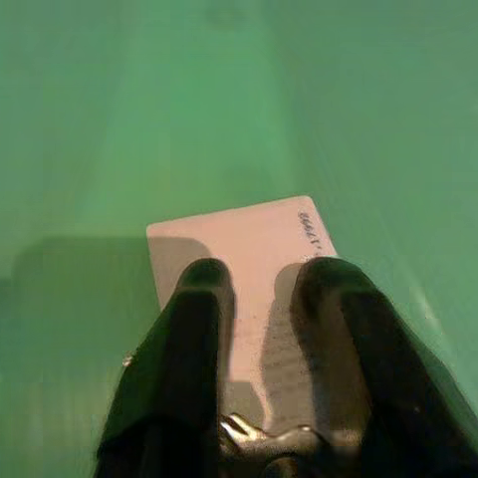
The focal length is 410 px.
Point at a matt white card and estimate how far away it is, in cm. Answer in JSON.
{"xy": [264, 241], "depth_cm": 11.7}
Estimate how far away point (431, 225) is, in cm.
12.8
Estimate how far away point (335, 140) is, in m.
0.14
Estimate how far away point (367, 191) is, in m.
0.13
